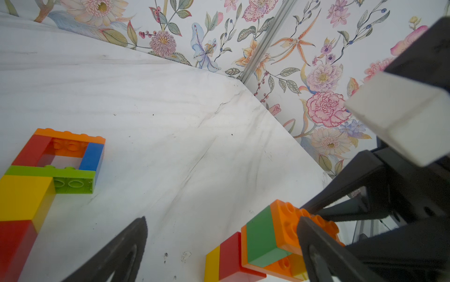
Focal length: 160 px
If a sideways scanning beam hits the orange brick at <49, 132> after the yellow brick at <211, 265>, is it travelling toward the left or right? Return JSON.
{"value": "left"}

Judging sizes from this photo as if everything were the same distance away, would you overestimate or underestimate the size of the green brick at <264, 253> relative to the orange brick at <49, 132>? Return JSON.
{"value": "overestimate"}

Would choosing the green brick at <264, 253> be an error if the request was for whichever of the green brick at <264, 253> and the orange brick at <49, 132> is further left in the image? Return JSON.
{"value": "yes"}

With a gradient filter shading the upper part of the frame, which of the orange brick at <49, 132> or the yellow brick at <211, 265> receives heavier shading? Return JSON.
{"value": "the orange brick"}

